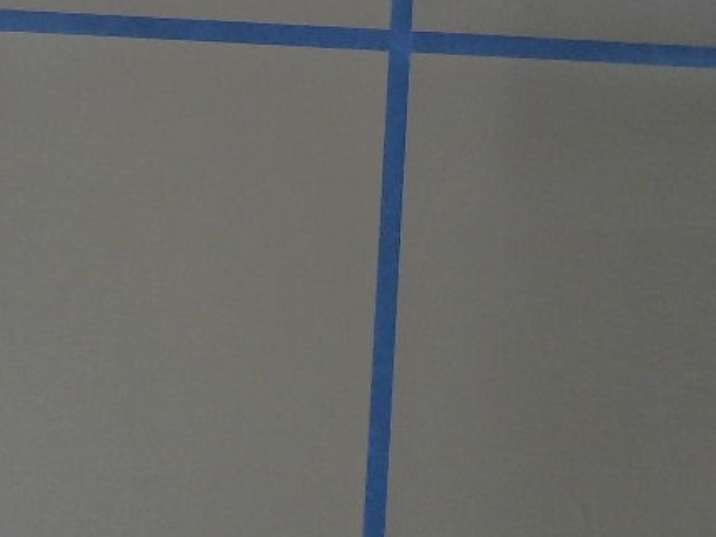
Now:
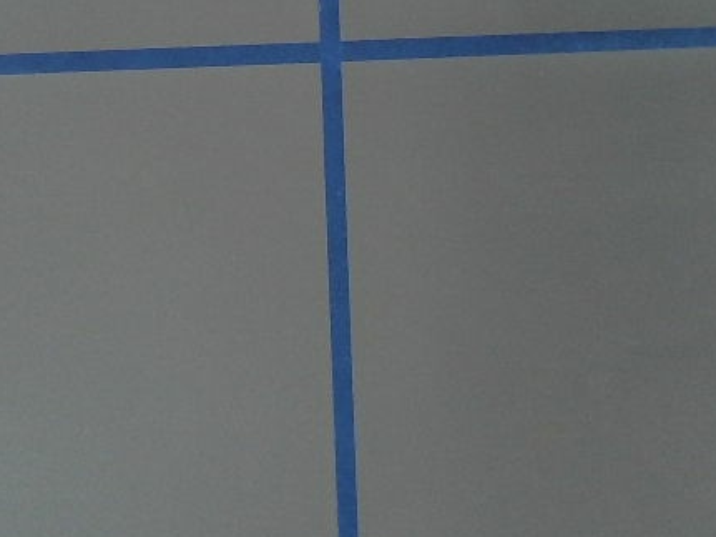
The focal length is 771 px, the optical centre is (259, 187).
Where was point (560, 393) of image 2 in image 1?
[612, 423]
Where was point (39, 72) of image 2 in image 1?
[94, 33]
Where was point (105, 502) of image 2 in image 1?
[114, 499]
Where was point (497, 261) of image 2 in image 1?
[556, 276]
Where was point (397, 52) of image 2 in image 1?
[469, 48]
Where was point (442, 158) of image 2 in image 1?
[507, 163]
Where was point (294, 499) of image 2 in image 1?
[319, 514]
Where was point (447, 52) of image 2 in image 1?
[521, 53]
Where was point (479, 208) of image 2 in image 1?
[541, 218]
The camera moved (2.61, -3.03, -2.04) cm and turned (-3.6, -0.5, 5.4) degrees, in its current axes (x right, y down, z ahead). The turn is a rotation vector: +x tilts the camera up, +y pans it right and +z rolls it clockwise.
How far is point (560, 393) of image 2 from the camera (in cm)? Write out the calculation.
In image 1: (612, 423)
Lens distortion: small
Corrected for the turn = (612, 423) rotated by (3.6, 0.5, -5.4) degrees = (633, 338)
Shift in x = 633 - 560 = 73 px
Pixels from centre = 633 - 259 = 374 px
Depth = (focal length * move right - pixels from centre * move ahead) / shift = (771 * 2.61 - 374 * (-2.04)) / 73 = (2012.31 - (-762.96)) / 73 = 2775.27 / 73 = 38.0 cm
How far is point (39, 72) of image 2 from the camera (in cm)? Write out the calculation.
In image 1: (94, 33)
Lens distortion: small
Corrected for the turn = (94, 33) rotated by (3.6, 0.5, -5.4) degrees = (83, -1)
Shift in y = -1 - 72 = -73 px
Pixels from centre = -1 - 187 = -188 px
Depth = (focal length * move down - pixels from centre * move ahead) / shift = (771 * (-3.03) - (-188) * (-2.04)) / (-73) = (-2336.13 - 383.52) / (-73) = -2719.65 / (-73) = 37.3 cm
